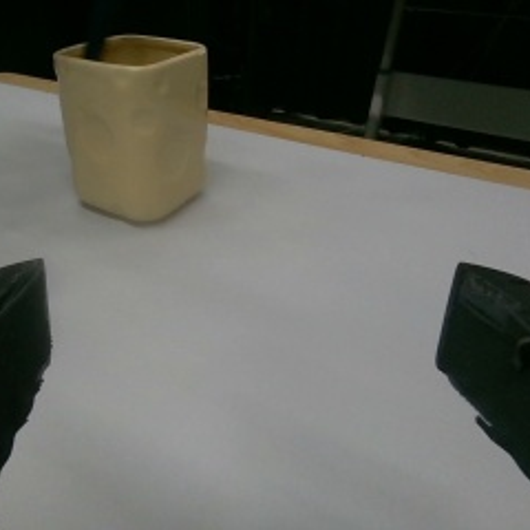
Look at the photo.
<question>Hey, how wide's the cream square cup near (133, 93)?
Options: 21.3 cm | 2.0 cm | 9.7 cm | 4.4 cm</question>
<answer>9.7 cm</answer>
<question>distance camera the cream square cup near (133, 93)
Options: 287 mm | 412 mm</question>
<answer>287 mm</answer>
